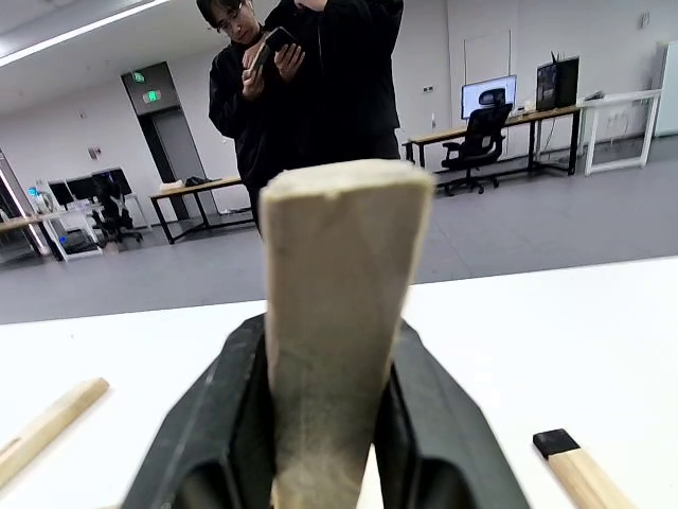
Question: So how much further back is the surface at (96,456) than the pale square-section wooden leg seen at (337,276), then in centimetres? Use a full sentence.
Answer: Relative to the camera, the surface at (96,456) is deeper than the pale square-section wooden leg seen at (337,276) by 22.2 cm.

Question: I'd like the distance from the camera to the surface at (670,328). I need it in centimetres. Use a full sentence.
Answer: The range from the camera to the surface at (670,328) is 27.9 cm.

Question: closest to cam between the surface at (639,444) and the surface at (594,380)? Use a full sentence.
Answer: Comparing the surface at (639,444) and the surface at (594,380), the smaller distance from the camera belongs to the surface at (639,444).

Question: Tell me how far into the scene the surface at (254,338) sits, measured from the camera. I need it in centimetres. Use a full sentence.
Answer: From the viewpoint of this photo, the surface at (254,338) is 7.3 cm away.

Question: Which is closer to where the photo was taken from, the surface at (546,456) or the surface at (97,370)? Use a full sentence.
Answer: Of the two, the surface at (546,456) and the surface at (97,370), the one nearest the camera is the surface at (546,456).

Question: Work out how far the surface at (670,328) is from the pale square-section wooden leg seen at (337,276). I need it in centimetres. Use a full sentence.
Answer: The estimated distance from the pale square-section wooden leg seen at (337,276) to the surface at (670,328) is 37.2 cm.

